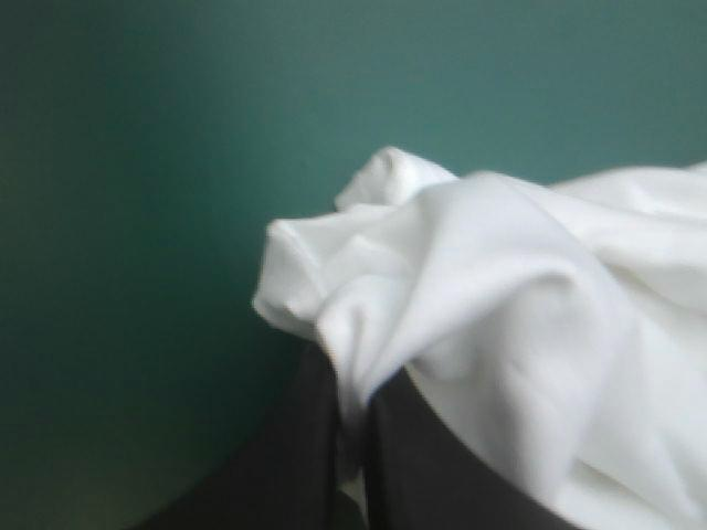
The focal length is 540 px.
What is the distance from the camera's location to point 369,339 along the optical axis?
0.103 meters

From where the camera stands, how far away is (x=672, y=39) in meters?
0.212

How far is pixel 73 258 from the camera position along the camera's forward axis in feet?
0.638

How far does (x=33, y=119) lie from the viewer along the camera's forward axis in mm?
203

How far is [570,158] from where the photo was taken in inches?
7.98

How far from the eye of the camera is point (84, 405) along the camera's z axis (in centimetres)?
18.6

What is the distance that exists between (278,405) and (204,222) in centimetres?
12.0

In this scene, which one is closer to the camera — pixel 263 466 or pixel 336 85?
pixel 263 466

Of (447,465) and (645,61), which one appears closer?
(447,465)

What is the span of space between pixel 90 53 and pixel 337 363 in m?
0.171

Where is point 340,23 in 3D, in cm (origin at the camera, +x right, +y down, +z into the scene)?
(-0.3, -8.3, 21.2)

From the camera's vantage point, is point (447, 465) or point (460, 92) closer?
point (447, 465)

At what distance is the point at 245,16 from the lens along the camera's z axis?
0.212 metres

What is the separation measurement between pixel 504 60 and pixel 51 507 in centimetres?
22.4

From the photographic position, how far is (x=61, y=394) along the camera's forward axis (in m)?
0.186

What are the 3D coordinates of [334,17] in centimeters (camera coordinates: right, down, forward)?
(-0.6, -8.5, 21.2)

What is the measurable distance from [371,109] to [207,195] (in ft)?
0.226
